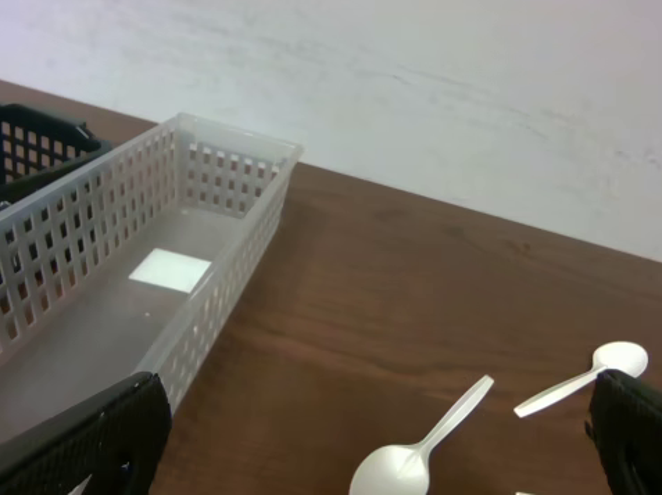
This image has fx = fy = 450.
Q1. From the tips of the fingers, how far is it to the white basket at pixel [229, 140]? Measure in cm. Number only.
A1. 37.2

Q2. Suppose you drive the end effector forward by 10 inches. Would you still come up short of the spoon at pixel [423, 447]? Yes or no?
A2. No.

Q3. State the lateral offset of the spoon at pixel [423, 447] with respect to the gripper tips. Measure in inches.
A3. right by 1.3

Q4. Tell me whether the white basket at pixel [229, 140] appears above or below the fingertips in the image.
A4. Above.

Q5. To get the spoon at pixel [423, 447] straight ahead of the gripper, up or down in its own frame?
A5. down

